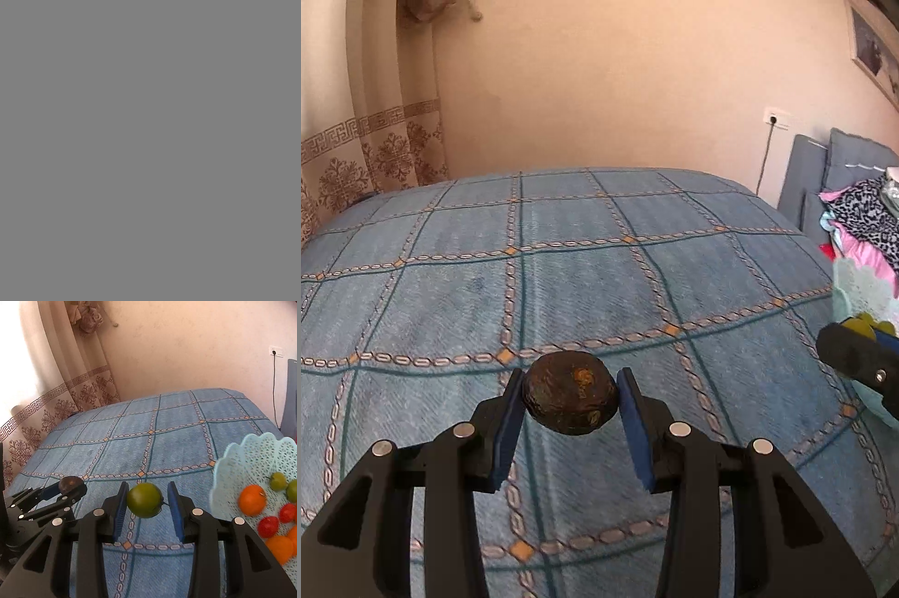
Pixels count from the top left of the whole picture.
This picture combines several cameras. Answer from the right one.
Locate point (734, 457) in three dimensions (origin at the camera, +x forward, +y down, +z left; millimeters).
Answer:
(70, 48, -43)

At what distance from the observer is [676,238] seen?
1.027 ft

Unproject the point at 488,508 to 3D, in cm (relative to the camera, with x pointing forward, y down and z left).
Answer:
(11.0, 11.2, 5.6)

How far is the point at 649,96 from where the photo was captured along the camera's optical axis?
0.93 metres

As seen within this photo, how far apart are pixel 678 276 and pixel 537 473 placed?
208 millimetres

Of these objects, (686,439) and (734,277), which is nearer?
(686,439)

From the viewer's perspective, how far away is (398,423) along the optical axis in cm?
13.3

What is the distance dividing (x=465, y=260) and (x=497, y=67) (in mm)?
989

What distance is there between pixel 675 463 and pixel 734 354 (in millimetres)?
154

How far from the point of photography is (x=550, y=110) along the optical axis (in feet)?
2.99

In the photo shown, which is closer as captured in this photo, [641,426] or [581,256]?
[641,426]

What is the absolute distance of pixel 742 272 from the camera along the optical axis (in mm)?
273

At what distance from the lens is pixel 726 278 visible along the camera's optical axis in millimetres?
265

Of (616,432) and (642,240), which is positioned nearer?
(616,432)

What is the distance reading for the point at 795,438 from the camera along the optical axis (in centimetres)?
14.5

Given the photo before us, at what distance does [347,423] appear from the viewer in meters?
0.12

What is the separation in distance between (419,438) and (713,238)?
34.8cm
